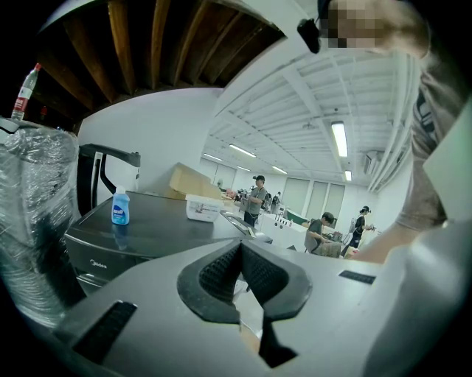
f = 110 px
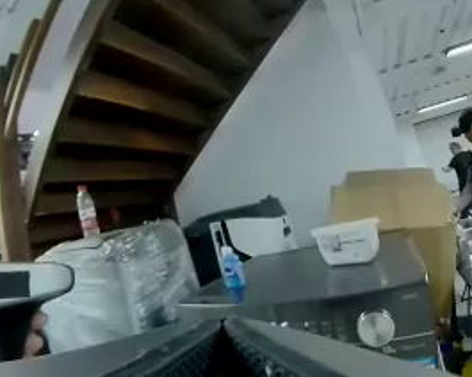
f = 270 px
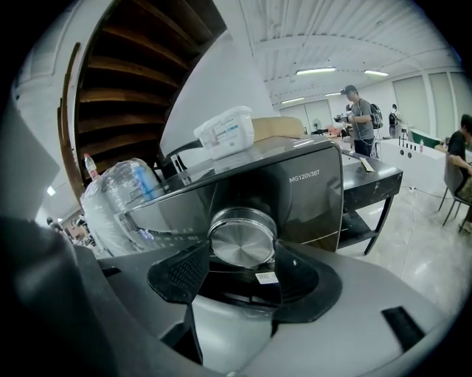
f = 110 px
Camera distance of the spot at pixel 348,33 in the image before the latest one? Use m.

Roughly 1.83 meters from the viewpoint.

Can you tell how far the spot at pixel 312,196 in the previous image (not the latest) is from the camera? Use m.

Estimated at 1.89 meters.

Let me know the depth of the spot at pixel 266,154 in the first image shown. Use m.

I'd estimate 4.30 meters.

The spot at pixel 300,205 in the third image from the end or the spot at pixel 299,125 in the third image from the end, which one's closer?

Should be the spot at pixel 299,125 in the third image from the end.

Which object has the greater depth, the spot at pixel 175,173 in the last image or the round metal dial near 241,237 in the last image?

The spot at pixel 175,173 in the last image lies farther out.

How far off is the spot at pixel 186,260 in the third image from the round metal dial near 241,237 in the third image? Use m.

About 0.04 meters.

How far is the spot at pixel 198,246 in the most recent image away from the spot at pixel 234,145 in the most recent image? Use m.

Close to 0.23 meters.

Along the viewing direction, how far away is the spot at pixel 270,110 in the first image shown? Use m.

It's about 1.87 meters away.

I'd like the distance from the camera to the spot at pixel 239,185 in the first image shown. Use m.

Estimated at 5.71 meters.

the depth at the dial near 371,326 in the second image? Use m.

Depth: 0.41 meters.

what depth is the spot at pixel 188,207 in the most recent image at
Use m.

0.11 meters or so.

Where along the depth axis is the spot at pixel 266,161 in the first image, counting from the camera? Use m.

The spot at pixel 266,161 in the first image sits about 4.98 meters away.

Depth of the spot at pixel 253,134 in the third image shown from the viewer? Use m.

The depth is 0.26 meters.

